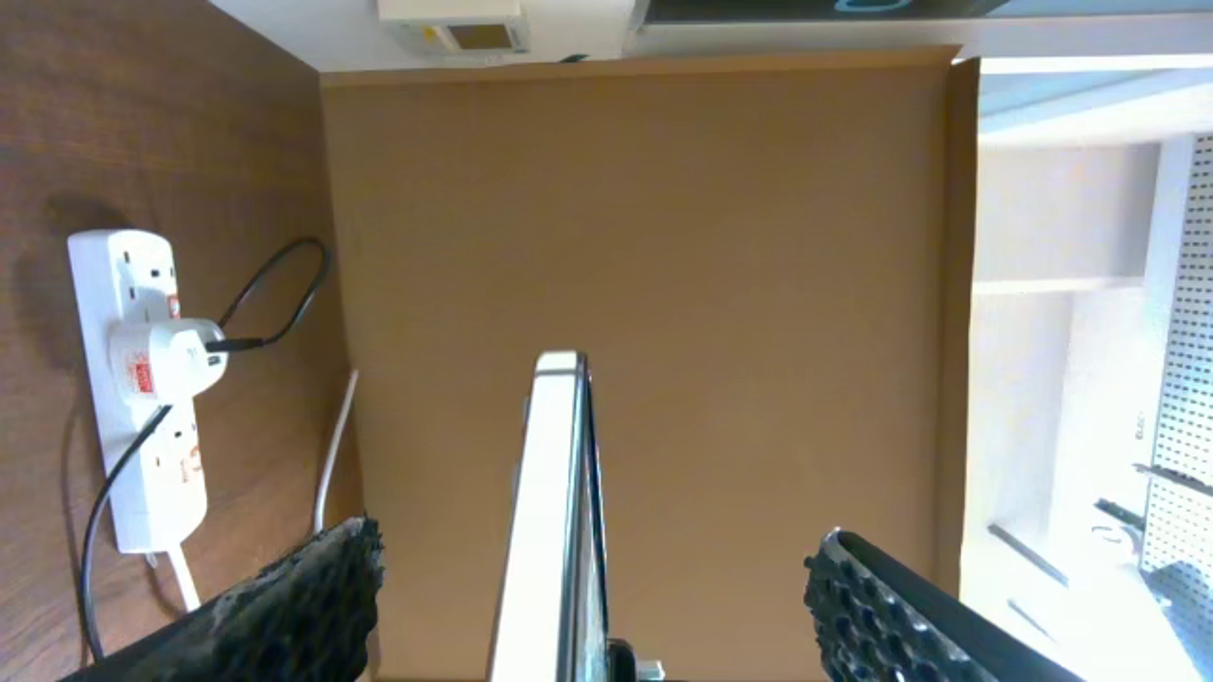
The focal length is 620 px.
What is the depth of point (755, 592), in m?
0.833
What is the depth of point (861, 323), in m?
0.784
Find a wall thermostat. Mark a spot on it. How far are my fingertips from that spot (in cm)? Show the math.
Where the fingertips would meet: pixel (601, 559), depth ≈ 9.5 cm
Wall thermostat: pixel (440, 27), depth ≈ 55.3 cm
Ahead = object depth − fingertip depth = 55.3 − 9.5 = 45.8 cm
Right of the fingertips ≈ -15.0 cm
Down from the fingertips ≈ -31.9 cm
Total distance = √(ahead² + right² + down²) = √(45.8² + (-15.0)² + (-31.9)²) = 57.8 cm
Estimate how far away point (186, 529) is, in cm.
42.0
